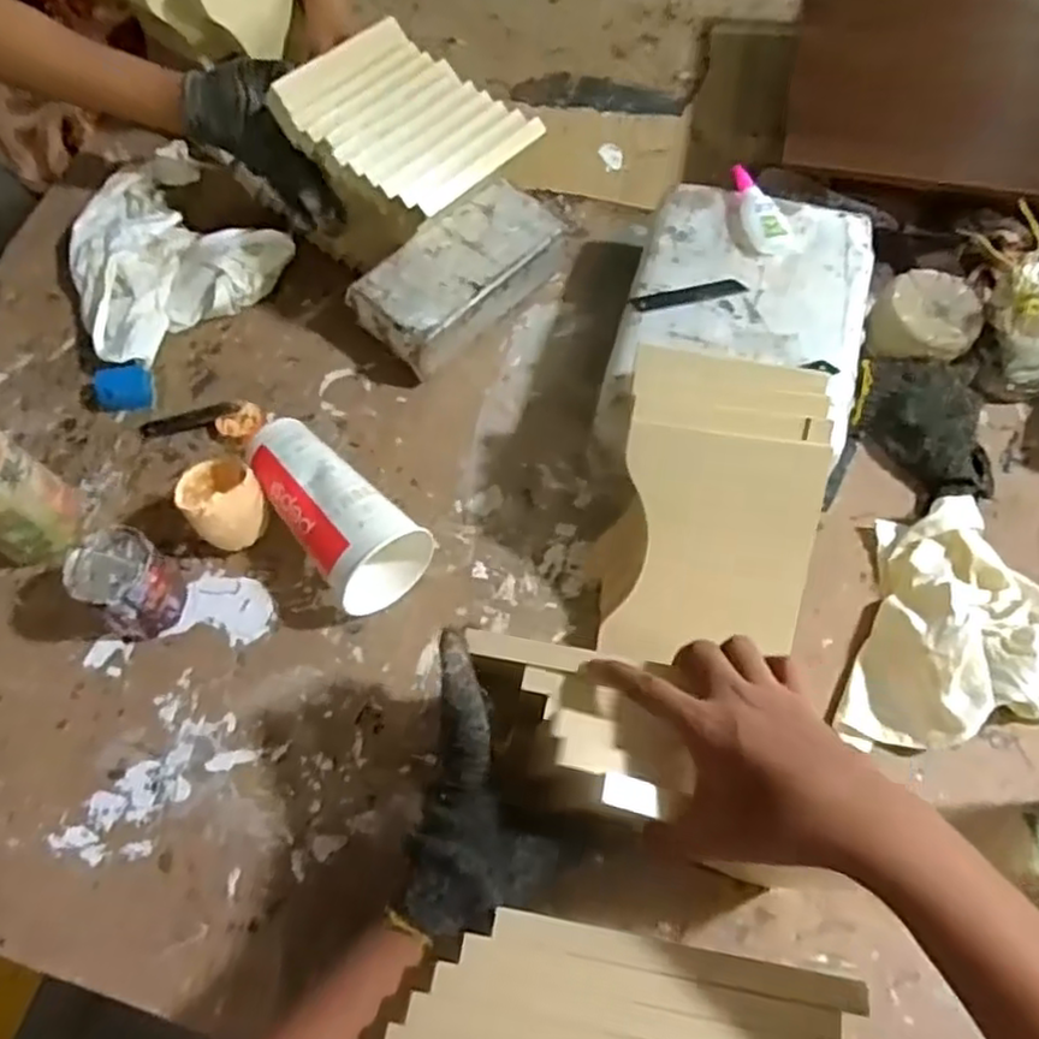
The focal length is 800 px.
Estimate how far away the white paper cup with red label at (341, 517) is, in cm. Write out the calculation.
Endpoints: (250, 440), (418, 582)
Physical size ≈ 17.6 cm
Size in pixels = sqrt((418 - 250)^2 + (582 - 440)^2) = 220 px
Depth = focal length * physical size / size in pixels = 800 * 17.6 / 220 = 64.0 cm
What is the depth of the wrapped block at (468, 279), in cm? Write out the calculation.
Endpoints: (376, 339), (544, 205)
Physical size ≈ 20.4 cm
Size in pixels = sqrt((544 - 376)^2 + (339 - 205)^2) = 215 px
Depth = focal length * physical size / size in pixels = 800 * 20.4 / 215 = 75.9 cm
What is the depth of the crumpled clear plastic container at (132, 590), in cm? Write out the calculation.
Endpoints: (82, 541), (175, 624)
Physical size ≈ 9.6 cm
Size in pixels = sqrt((175 - 82)^2 + (624 - 541)^2) = 125 px
Depth = focal length * physical size / size in pixels = 800 * 9.6 / 125 = 61.4 cm
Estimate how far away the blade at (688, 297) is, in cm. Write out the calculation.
Endpoints: (631, 306), (746, 286)
Physical size ≈ 9.9 cm
Size in pixels = sqrt((746 - 631)^2 + (306 - 286)^2) = 117 px
Depth = focal length * physical size / size in pixels = 800 * 9.9 / 117 = 67.7 cm
